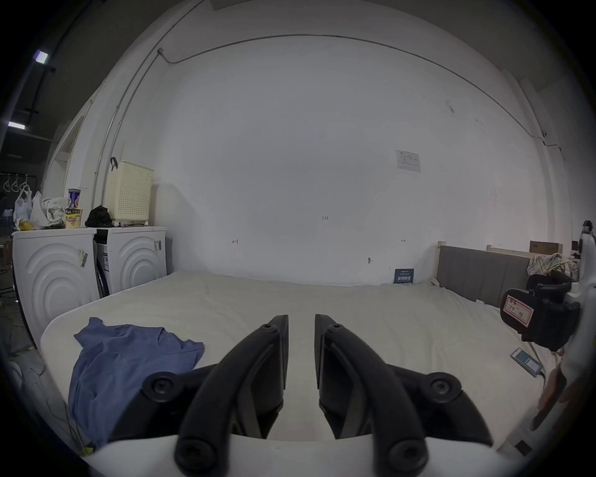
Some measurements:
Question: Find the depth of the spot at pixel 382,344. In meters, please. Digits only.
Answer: 0.47

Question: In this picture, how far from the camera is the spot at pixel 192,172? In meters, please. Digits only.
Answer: 1.25

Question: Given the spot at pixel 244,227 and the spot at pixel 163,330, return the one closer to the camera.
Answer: spot at pixel 163,330

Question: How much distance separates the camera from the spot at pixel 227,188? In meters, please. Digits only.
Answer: 1.23

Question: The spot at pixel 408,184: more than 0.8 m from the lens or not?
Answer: Yes

